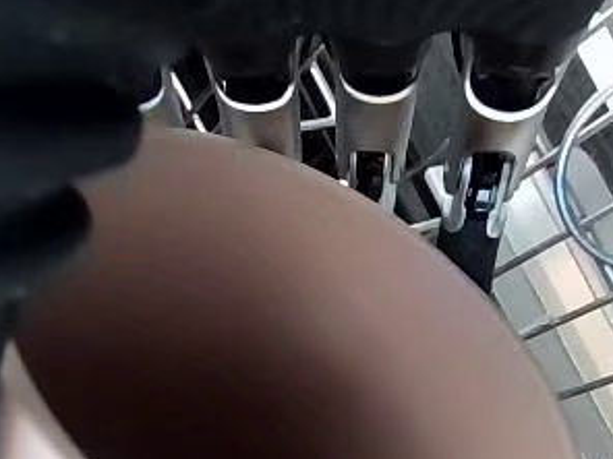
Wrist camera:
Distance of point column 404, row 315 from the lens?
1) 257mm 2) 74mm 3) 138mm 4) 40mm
3) 138mm
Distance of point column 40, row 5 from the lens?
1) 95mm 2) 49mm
2) 49mm
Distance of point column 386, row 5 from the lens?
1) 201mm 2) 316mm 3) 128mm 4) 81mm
4) 81mm
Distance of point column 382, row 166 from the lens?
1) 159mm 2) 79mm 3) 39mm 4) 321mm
1) 159mm
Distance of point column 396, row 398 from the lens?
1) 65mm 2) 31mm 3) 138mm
3) 138mm
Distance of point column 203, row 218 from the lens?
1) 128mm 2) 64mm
1) 128mm
